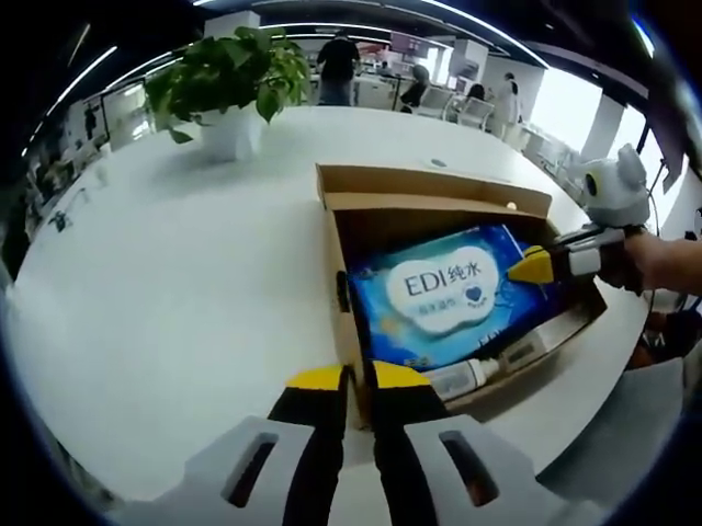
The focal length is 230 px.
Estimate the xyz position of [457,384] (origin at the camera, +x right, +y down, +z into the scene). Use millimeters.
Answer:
(77, 96, 151)

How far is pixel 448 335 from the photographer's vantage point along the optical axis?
0.561 feet

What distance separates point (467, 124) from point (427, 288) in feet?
11.091

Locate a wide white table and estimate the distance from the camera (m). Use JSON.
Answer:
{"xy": [197, 274], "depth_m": 0.223}

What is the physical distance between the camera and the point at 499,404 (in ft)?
0.533

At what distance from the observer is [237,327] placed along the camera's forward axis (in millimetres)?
192

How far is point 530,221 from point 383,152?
1.213 feet

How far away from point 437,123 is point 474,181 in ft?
2.292

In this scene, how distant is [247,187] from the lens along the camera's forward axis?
0.346m

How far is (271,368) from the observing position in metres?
0.173

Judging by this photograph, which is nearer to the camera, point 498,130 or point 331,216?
point 331,216

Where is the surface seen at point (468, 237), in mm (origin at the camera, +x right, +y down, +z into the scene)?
(111, -24, 216)

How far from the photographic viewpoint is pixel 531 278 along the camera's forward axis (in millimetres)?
170

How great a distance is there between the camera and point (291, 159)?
1.405 ft

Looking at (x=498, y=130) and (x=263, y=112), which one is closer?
(x=263, y=112)

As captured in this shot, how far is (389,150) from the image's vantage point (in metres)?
0.514

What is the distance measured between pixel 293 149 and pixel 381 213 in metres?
0.384

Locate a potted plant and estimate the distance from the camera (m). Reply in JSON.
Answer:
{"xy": [225, 82], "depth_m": 0.254}

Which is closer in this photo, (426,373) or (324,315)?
(426,373)

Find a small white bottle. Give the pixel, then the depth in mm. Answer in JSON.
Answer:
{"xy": [466, 376], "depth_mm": 156}

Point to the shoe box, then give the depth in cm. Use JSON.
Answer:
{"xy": [439, 208], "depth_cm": 20.1}
